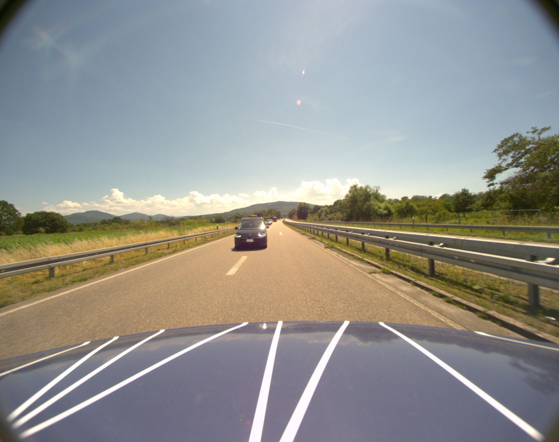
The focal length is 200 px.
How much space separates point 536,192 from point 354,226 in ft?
67.0

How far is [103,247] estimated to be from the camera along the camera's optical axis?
9645 mm

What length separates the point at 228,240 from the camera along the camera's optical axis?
56.4 feet

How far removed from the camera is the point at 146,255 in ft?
31.6

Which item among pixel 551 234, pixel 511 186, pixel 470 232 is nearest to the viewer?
pixel 551 234

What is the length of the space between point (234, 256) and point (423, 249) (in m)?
7.55

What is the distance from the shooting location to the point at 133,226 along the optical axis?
52.0 m

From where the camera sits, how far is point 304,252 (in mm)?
9863

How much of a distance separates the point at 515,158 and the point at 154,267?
1765 inches

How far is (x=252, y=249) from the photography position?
11348 millimetres

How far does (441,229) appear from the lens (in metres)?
18.7

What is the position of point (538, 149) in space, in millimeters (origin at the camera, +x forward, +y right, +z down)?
(24788, 32617, -9241)

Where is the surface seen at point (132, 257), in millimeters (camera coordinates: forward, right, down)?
(9689, -7286, 1700)

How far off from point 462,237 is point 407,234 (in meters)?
3.95

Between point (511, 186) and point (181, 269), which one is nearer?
point (181, 269)

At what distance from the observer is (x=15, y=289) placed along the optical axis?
5056mm

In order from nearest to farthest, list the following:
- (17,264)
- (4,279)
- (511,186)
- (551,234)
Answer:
(4,279) → (17,264) → (551,234) → (511,186)

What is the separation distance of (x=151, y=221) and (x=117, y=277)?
2583 inches

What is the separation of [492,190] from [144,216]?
262ft

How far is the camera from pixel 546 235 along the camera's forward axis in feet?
37.9

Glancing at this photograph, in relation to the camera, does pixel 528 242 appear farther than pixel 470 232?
No

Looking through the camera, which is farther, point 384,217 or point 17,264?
point 384,217

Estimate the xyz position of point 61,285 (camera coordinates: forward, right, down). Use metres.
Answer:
(5.51, -6.14, 1.74)
